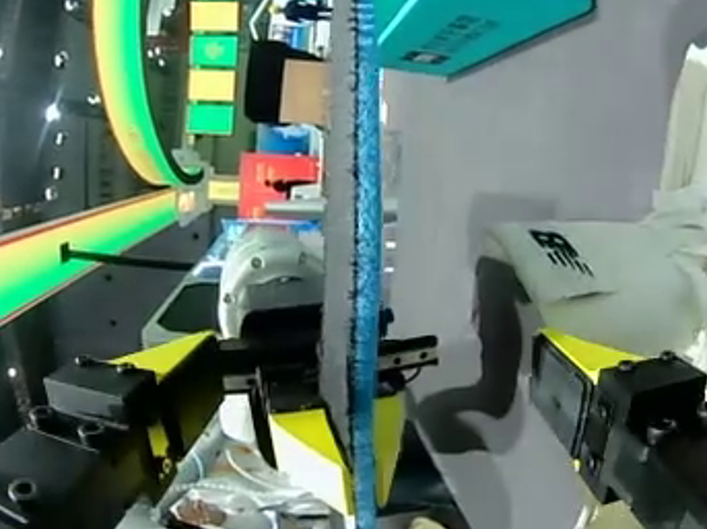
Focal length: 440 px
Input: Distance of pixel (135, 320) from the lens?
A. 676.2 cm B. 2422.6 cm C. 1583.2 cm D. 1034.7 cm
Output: A. 676.2 cm
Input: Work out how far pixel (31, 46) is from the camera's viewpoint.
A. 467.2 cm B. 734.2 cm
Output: A. 467.2 cm
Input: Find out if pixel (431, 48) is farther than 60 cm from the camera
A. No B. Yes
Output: A. No
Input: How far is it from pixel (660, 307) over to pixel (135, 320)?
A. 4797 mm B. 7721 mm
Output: B. 7721 mm
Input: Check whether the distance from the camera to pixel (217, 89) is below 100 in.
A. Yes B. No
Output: B. No
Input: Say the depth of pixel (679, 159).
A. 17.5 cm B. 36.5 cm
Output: A. 17.5 cm
